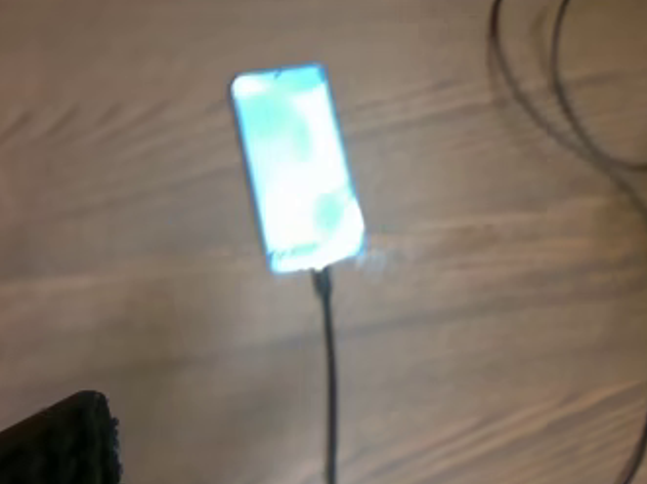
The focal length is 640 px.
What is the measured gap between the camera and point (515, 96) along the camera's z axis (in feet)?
1.782

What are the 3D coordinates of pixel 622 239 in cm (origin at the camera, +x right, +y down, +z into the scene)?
(27.0, -0.2, 54.2)

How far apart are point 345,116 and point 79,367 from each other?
269 millimetres

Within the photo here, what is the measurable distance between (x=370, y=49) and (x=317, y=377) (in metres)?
0.271

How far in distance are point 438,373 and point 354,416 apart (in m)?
0.074

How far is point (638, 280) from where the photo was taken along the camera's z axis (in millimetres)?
540

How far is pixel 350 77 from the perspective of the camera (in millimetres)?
525

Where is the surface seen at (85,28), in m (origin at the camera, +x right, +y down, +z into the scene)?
(-0.178, -0.163, 0.503)

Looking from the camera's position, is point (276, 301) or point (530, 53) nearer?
point (276, 301)

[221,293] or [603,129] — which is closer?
[221,293]

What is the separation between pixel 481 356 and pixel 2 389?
1.134ft

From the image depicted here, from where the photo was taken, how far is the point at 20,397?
471 millimetres

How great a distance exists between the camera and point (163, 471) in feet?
1.567

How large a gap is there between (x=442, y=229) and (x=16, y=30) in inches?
14.00

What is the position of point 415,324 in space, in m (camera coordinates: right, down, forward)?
(0.075, 0.066, 0.511)

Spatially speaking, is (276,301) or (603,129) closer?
(276,301)

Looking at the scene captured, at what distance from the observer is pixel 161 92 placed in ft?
1.655

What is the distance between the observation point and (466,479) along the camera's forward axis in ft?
1.651

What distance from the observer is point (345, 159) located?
0.517 meters

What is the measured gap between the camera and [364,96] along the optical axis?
52.5 cm

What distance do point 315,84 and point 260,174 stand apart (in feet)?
0.281
